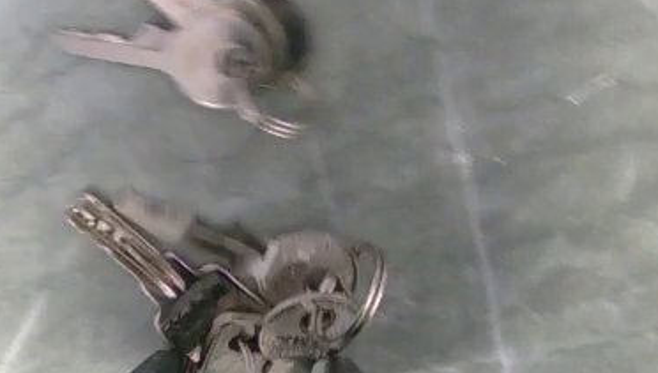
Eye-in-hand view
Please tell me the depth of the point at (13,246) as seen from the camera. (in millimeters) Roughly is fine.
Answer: Somewhere near 137 millimeters.
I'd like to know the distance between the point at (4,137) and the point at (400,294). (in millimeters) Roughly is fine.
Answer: roughly 75 millimeters
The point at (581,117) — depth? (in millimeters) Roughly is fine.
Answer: 126 millimeters.
